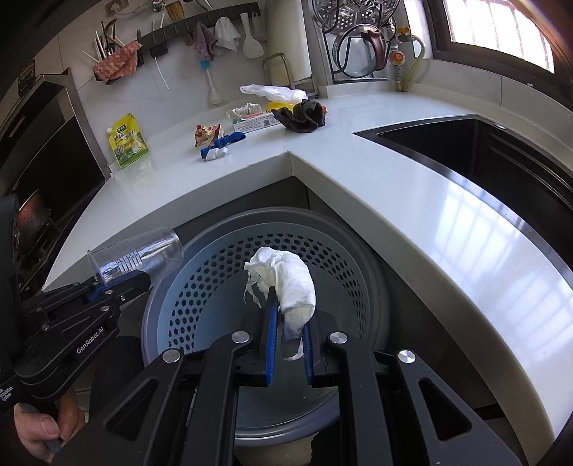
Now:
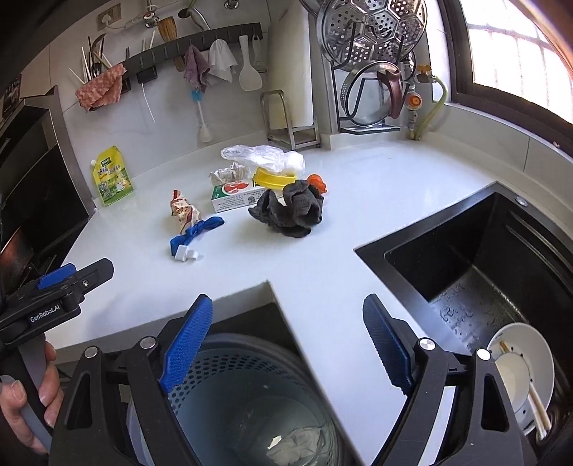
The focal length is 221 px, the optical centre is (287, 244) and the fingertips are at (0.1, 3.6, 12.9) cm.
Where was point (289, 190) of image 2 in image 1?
[298, 104]
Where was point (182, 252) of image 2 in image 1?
[213, 153]
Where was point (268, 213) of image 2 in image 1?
[285, 114]
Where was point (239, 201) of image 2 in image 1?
[256, 124]
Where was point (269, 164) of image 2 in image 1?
[280, 94]
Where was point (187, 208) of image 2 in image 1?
[214, 126]
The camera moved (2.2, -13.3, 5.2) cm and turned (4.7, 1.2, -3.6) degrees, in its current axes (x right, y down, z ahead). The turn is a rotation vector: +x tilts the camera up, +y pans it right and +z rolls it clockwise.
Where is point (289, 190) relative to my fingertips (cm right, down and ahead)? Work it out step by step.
Match in image 1: (298, 104)
Lens distortion: too large to triangulate
Depth by eye ≈ 26.7 cm
Right of the camera ≈ 0.2 cm
Down from the camera ≈ -6.7 cm
Offset = (right, down, depth) - fingertips = (0.2, -6.7, 26.7) - (0.1, 3.6, 12.9) = (0.1, -10.3, 13.8) cm
Is that point where the fingertips would close? no
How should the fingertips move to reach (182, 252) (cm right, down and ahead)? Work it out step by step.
Match in image 1: (213, 153)
Lens distortion: too large to triangulate
Depth by eye ≈ 26.1 cm
Right of the camera ≈ -13.5 cm
Down from the camera ≈ 1.1 cm
Offset = (right, down, depth) - fingertips = (-13.5, 1.1, 26.1) - (0.1, 3.6, 12.9) = (-13.6, -2.5, 13.2) cm
Is that point where the fingertips would close? no
